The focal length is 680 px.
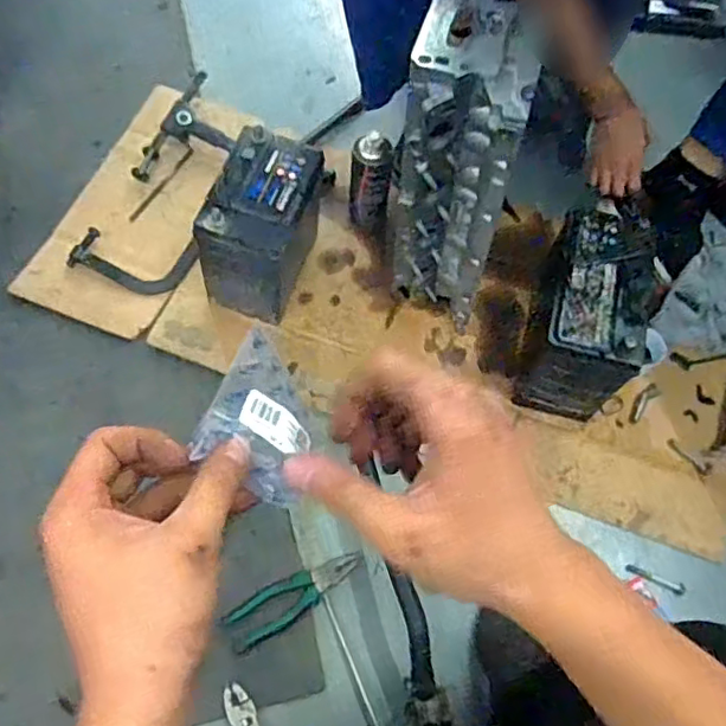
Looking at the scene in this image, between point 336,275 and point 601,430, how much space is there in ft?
1.59

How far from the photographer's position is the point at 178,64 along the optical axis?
1347mm

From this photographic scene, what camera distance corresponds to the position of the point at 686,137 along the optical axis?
3.545 feet

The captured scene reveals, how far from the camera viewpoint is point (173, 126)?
119.4cm

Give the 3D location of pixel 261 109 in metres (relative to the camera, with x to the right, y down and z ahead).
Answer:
(-0.200, -0.491, 1.345)

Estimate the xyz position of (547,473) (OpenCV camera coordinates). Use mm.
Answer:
(273, 164, 1005)

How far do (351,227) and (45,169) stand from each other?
53.4 cm

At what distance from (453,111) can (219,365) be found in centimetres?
50.9

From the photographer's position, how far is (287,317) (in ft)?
3.58

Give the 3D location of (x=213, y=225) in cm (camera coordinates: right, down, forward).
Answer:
(-20.2, -18.3, 91.9)

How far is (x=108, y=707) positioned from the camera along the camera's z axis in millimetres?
275

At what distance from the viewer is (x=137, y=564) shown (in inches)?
11.60

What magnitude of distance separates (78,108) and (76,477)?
3.792 ft

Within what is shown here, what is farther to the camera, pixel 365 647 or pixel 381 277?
pixel 381 277

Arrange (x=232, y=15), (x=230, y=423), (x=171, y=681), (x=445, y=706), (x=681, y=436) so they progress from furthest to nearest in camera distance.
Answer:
(x=232, y=15)
(x=681, y=436)
(x=445, y=706)
(x=230, y=423)
(x=171, y=681)

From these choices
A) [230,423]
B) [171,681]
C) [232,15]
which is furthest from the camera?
[232,15]

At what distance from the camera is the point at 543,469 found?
101.1 cm

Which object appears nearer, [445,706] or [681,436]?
[445,706]

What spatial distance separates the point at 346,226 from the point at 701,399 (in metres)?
0.64

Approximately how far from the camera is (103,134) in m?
1.23

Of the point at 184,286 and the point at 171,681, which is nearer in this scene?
the point at 171,681

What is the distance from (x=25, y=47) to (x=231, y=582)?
3.747ft

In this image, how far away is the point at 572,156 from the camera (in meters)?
1.12
